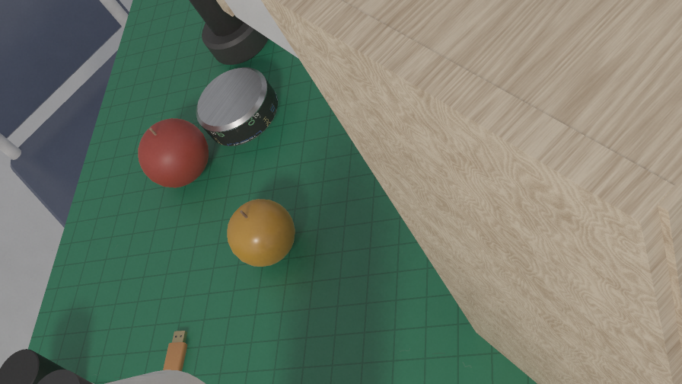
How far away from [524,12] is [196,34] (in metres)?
0.764

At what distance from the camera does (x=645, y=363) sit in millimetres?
338

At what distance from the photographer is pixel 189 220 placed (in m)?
0.838

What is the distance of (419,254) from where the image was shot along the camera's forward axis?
70.9cm

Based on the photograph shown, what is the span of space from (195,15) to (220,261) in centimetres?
37.4

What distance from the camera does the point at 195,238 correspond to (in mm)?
822

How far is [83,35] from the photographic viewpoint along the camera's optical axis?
5.858 feet

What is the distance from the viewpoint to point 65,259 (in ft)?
2.883

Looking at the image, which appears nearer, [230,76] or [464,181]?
[464,181]

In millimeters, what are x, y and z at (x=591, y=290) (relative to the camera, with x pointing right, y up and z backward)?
(97, -38, -316)

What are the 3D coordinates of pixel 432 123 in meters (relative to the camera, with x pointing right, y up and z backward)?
(0.035, 0.026, -0.307)

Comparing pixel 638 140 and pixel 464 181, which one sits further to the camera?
pixel 464 181

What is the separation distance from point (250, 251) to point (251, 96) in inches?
7.67

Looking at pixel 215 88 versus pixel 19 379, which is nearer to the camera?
pixel 19 379

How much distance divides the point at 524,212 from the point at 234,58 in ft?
2.196

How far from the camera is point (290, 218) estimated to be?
29.46 inches

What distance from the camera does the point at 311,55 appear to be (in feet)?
1.212
